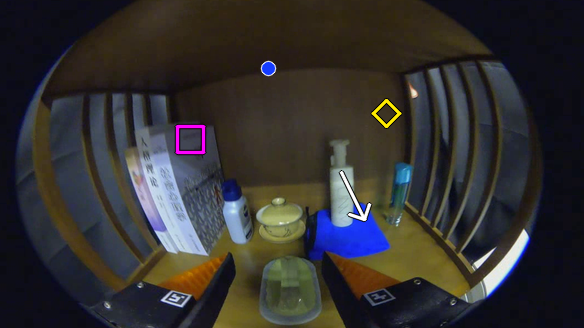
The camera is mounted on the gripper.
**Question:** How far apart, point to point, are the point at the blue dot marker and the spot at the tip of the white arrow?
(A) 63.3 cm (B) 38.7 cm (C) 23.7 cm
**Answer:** B

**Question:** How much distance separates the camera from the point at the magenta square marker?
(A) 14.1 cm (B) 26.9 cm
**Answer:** B

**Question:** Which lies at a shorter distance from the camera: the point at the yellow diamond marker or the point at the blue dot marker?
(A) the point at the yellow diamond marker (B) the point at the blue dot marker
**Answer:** B

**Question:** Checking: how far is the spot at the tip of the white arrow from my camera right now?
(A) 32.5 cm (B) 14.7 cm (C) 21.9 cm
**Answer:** A

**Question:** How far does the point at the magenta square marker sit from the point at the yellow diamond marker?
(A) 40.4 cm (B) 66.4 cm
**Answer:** A

